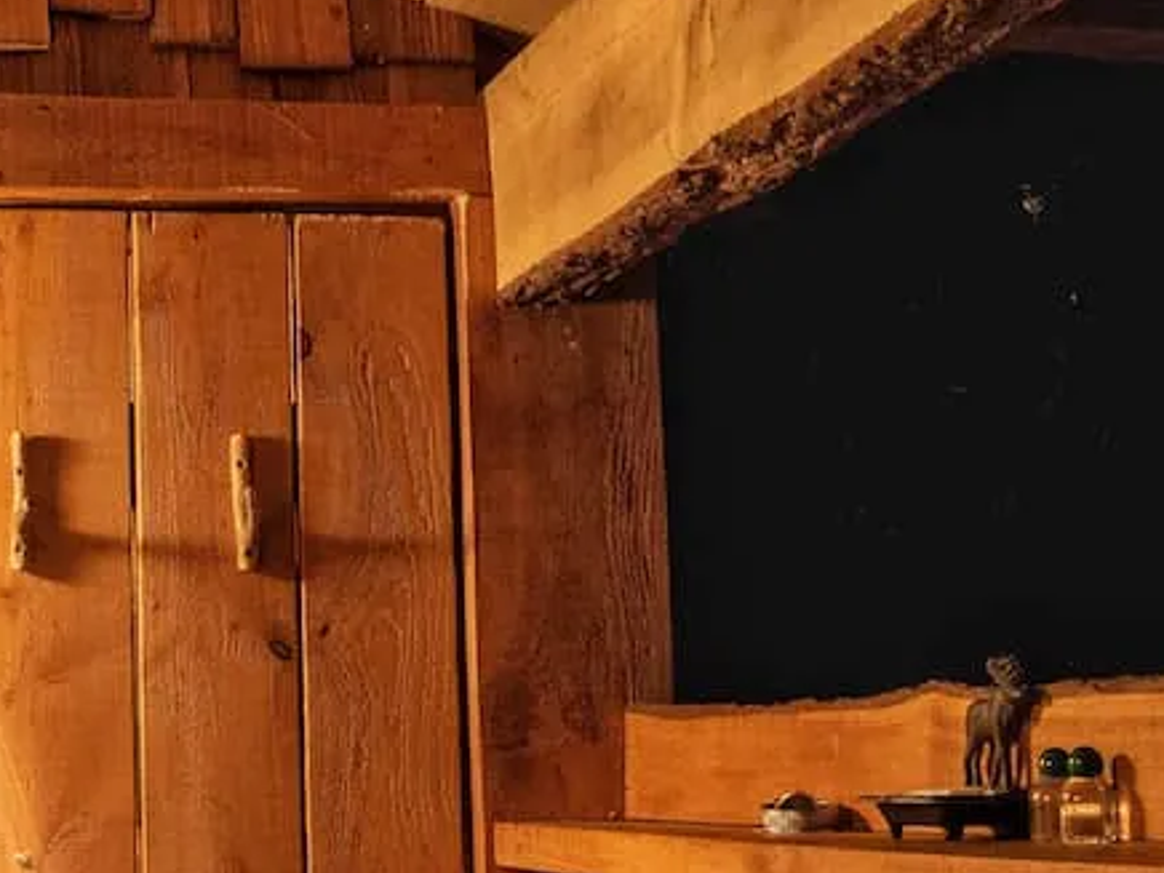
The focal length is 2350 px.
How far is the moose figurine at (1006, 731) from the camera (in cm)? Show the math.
Endpoints: (1012, 653), (988, 791)
Physical size: about 15.7 cm
Apparent size = sqrt((1012 - 988)^2 + (791 - 653)^2) = 140 px
Distance from the camera = focal length * physical size / apparent size = 2350 * 15.7 / 140 = 263.5 cm
